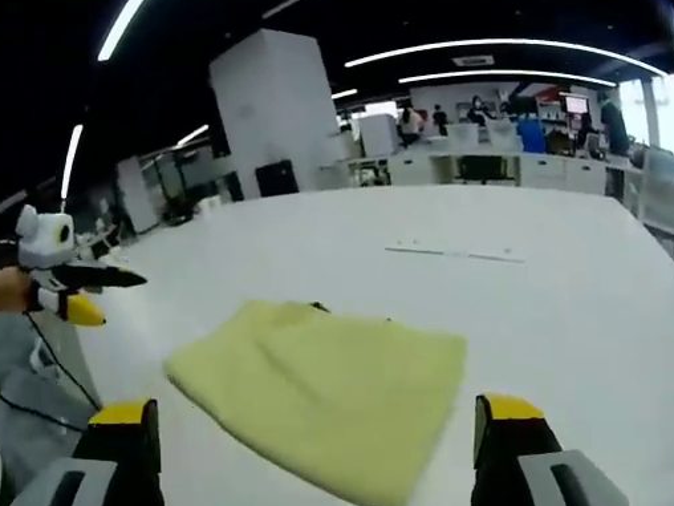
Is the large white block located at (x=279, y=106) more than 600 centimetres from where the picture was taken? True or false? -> False
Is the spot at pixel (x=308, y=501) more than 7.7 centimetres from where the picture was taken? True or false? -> True
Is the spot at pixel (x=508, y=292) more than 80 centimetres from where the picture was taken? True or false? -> False
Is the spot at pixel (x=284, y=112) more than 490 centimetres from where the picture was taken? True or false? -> False
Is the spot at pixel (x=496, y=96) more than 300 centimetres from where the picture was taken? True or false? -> True
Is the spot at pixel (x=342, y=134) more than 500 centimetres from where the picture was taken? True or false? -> False
